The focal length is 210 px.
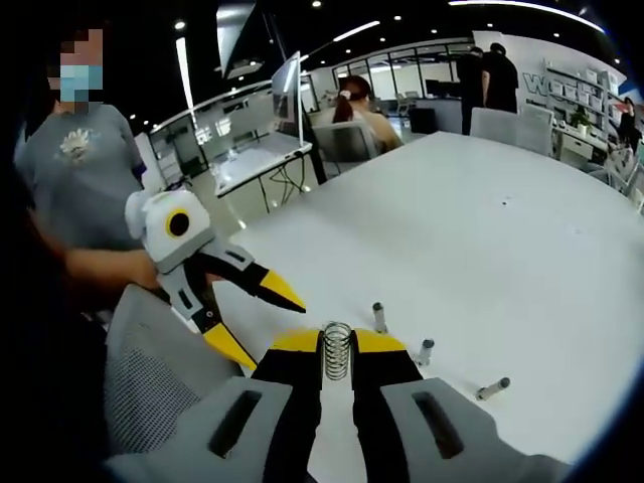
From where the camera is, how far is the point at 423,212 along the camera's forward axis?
0.424 m

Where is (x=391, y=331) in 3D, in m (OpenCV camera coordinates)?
(0.077, 0.118, 0.243)

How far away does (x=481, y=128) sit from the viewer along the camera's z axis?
79.9 centimetres

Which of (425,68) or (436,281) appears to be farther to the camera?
(425,68)

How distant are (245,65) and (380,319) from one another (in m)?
5.332

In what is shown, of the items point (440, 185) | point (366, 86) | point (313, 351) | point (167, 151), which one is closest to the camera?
point (313, 351)

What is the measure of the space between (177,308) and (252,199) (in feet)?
8.828

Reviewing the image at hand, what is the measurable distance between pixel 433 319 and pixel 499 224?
0.863ft

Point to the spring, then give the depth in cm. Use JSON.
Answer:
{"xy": [338, 348], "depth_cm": 11.2}

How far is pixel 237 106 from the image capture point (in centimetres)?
382.7

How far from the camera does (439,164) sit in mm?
613

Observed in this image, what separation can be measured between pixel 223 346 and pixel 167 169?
5059 millimetres

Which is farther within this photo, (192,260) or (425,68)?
(425,68)

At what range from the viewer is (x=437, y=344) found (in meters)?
0.209

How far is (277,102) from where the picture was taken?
601mm

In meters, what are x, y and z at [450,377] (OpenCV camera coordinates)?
(0.133, 0.155, 0.170)

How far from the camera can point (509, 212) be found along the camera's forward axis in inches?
13.65

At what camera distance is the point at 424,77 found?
371.0 centimetres
